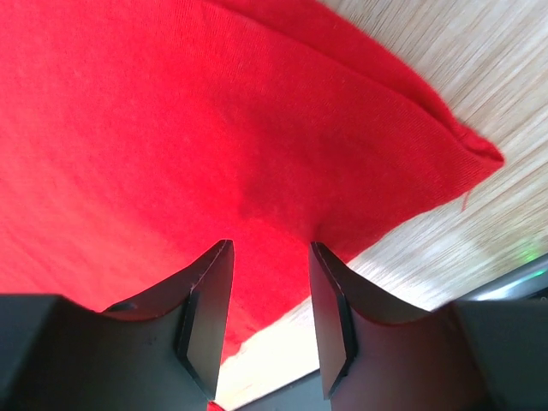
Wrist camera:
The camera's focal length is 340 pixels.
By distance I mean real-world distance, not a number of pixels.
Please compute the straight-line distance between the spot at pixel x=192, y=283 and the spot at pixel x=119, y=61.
3.5 inches

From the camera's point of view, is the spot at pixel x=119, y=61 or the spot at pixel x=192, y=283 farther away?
the spot at pixel x=119, y=61

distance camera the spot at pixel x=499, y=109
3.7 inches

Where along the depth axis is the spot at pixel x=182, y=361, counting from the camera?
2.8 inches

